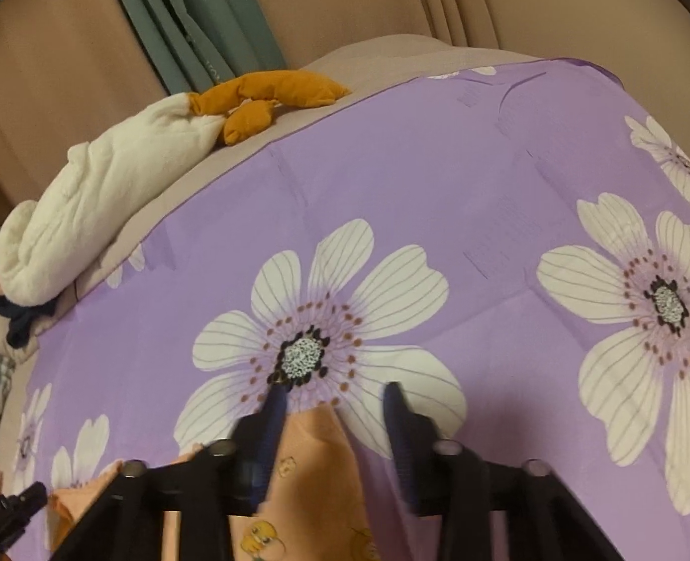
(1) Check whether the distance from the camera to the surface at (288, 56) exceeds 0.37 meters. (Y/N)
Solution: Y
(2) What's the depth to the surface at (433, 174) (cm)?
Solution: 29.6 centimeters from the camera.
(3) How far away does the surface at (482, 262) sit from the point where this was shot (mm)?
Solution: Maybe 218 millimeters.
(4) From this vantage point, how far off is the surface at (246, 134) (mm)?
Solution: Around 483 millimeters.
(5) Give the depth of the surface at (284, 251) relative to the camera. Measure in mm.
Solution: I'd estimate 308 millimeters.
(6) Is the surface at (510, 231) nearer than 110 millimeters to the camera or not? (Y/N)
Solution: N
